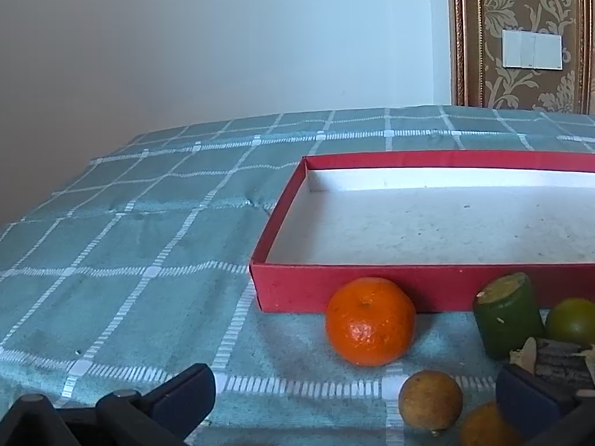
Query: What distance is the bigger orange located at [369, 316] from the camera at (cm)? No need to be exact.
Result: 19 cm.
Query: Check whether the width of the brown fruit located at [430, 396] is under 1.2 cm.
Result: No
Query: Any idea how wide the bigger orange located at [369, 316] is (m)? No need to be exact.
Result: The bigger orange located at [369, 316]: about 0.04 m.
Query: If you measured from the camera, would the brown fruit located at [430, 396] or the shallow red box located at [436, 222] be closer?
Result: The brown fruit, I think.
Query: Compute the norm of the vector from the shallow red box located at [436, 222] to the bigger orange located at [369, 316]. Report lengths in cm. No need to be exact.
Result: The distance is about 15 cm.
